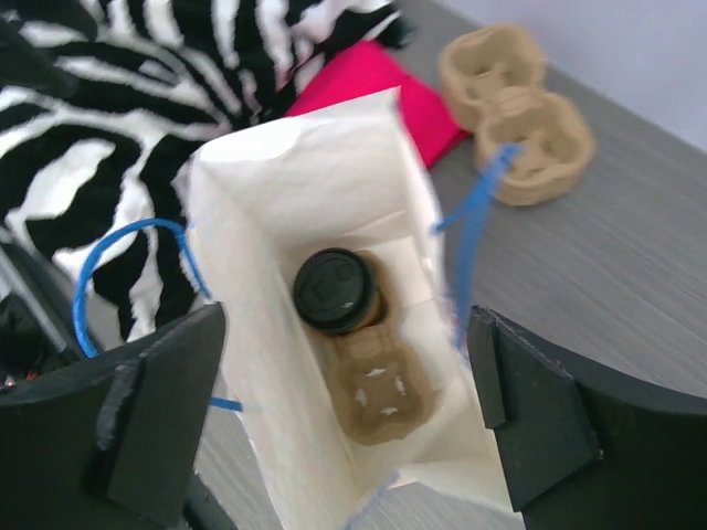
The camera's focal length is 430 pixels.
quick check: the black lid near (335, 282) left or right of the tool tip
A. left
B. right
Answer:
A.
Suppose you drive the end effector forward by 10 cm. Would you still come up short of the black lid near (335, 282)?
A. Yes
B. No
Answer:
A.
